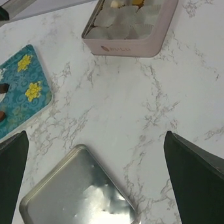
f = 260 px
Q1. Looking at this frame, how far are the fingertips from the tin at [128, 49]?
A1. 43.1 cm

